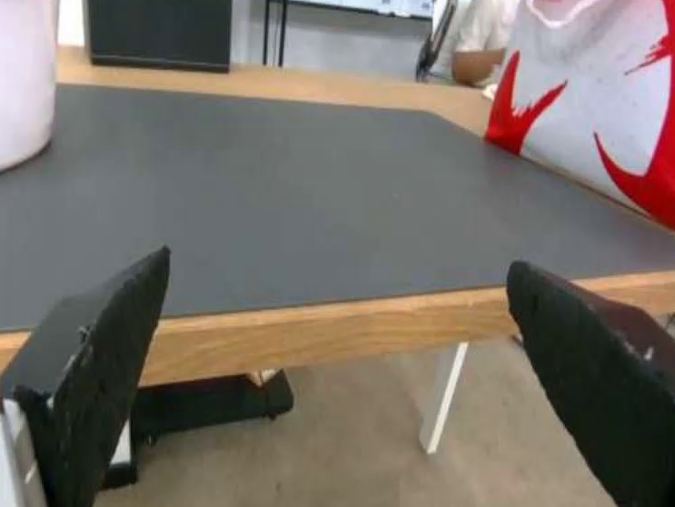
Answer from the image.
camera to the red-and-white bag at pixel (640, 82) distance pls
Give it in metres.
Looks like 0.406 m.
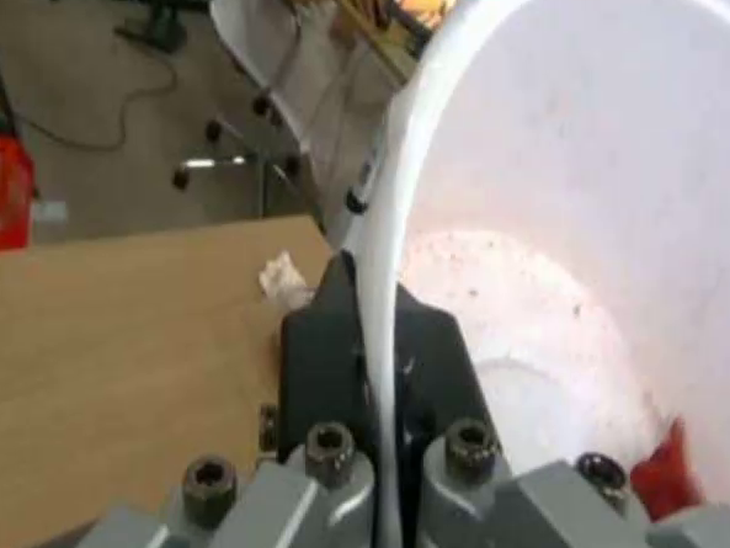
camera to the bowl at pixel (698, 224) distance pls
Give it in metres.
Looks like 0.216 m.
